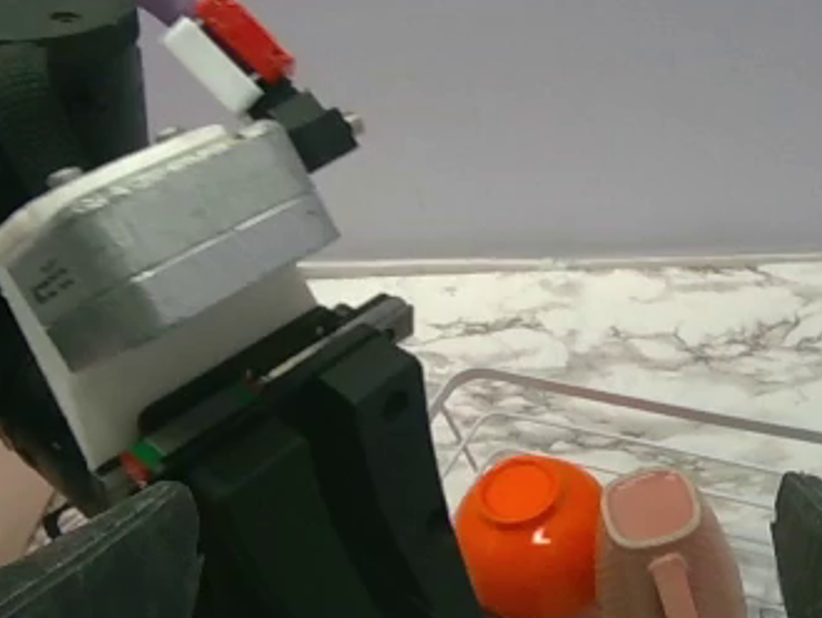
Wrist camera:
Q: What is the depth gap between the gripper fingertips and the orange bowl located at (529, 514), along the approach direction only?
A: Approx. 22.3 cm.
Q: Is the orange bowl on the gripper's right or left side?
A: Right.
